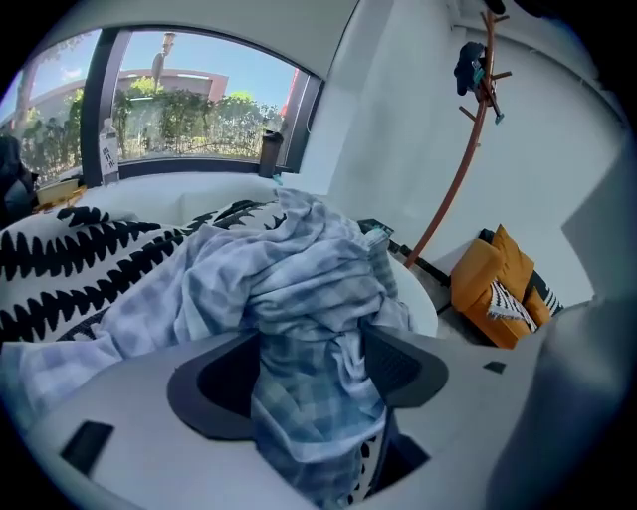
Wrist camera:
1. I need to know: is the point at x=435, y=279 over 2 meters from the camera?
no
2. which of the point at x=334, y=268 and the point at x=204, y=334 does the camera see from farther away
Tell me briefly.
The point at x=334, y=268, I'd say.
3. Identify whichever of the point at x=342, y=358 and the point at x=302, y=238 lies farther from the camera. Answer in a sentence.
The point at x=302, y=238 sits farther back.
4. Please tell me whether the point at x=444, y=222 or the point at x=256, y=348 is farther from the camera. Tell me briefly.
Farther: the point at x=444, y=222
5. Give an estimate of the distance between the point at x=435, y=279 and the point at x=444, y=222. Roughly is fine. Tell me briefly.
Straight line: 0.54 meters.
